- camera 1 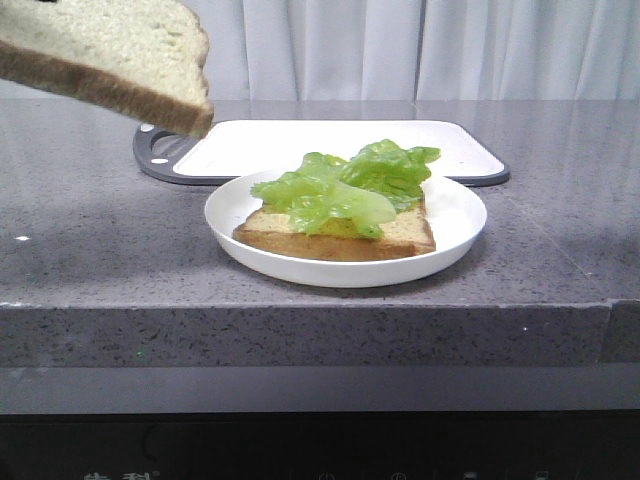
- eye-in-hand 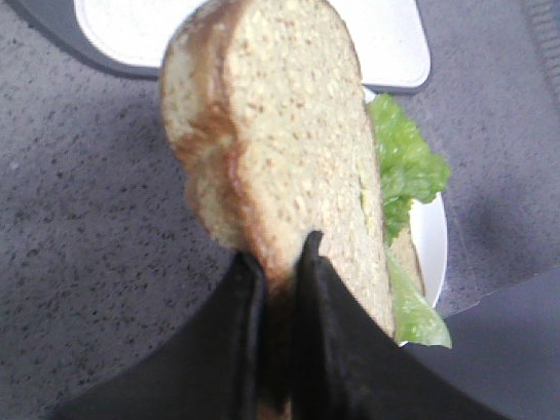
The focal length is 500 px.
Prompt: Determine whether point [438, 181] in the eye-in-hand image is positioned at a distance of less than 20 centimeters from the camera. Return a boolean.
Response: False

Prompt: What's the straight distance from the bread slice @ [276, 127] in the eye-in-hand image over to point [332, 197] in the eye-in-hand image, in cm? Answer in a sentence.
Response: As the crow flies, the bread slice @ [276, 127] in the eye-in-hand image to point [332, 197] in the eye-in-hand image is 3.3 centimeters.

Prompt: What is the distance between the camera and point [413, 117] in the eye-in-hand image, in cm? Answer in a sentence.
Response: Seen from the camera, point [413, 117] in the eye-in-hand image lies at a depth of 41.8 centimeters.

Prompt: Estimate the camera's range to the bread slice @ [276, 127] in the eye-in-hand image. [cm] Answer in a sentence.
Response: Relative to the camera, the bread slice @ [276, 127] in the eye-in-hand image sits at a depth of 11.8 centimeters.

